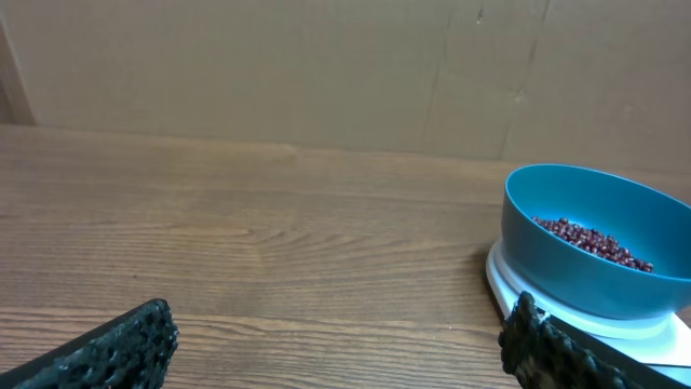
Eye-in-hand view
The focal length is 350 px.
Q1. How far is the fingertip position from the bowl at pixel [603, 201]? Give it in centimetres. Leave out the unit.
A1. 37.9

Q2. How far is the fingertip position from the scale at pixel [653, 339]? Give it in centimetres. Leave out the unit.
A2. 31.6

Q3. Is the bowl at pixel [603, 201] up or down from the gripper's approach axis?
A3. down

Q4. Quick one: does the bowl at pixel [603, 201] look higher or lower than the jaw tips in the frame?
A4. higher

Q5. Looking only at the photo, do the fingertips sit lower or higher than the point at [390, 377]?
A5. higher

